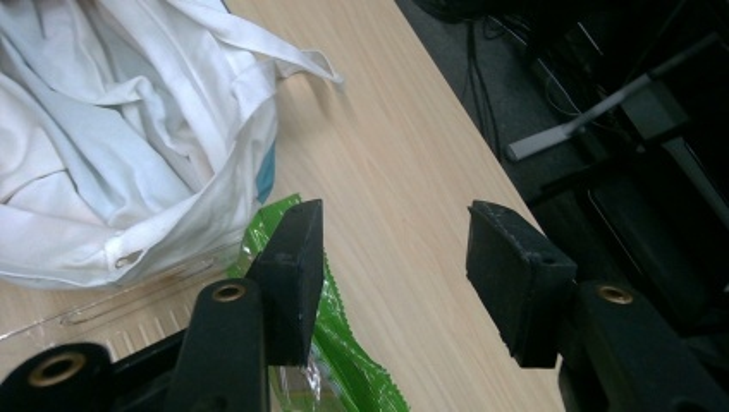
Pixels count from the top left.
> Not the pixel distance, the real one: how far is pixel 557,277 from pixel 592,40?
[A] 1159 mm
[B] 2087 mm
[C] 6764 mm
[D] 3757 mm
B
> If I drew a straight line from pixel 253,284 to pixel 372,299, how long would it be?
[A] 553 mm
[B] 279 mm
B
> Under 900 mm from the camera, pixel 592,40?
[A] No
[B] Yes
A
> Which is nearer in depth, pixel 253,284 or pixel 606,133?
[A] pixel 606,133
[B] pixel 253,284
B
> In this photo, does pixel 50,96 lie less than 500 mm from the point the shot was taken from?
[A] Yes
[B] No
A
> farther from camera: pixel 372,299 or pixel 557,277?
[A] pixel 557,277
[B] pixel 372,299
B
